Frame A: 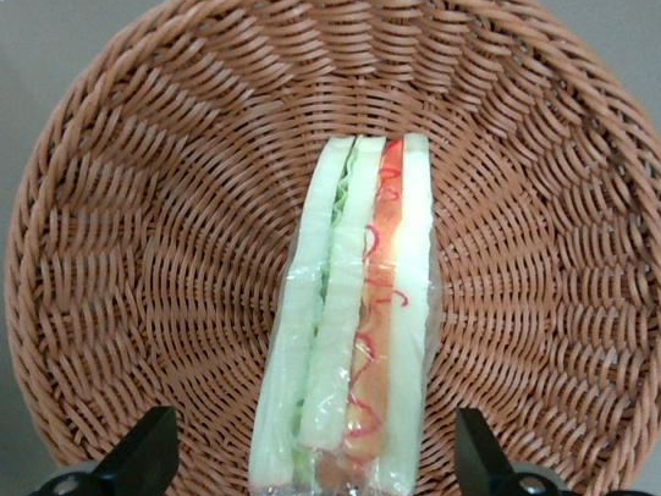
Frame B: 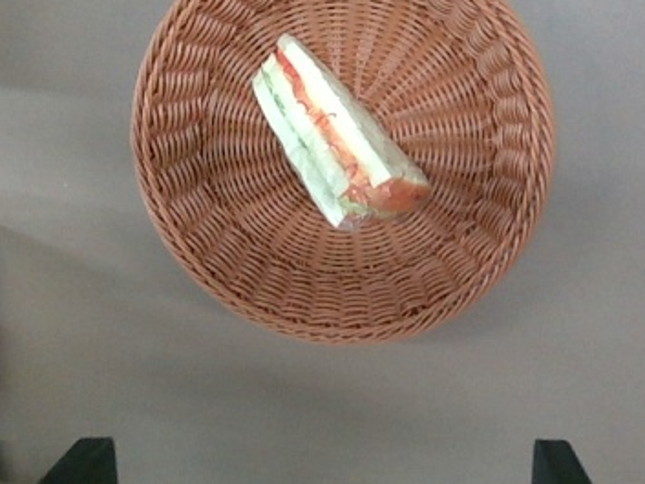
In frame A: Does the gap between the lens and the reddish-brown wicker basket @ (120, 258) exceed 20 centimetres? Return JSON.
{"result": true}

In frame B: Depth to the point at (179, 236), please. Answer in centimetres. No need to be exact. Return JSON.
{"result_cm": 52}

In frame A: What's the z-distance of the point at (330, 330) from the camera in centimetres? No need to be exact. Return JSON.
{"result_cm": 15}

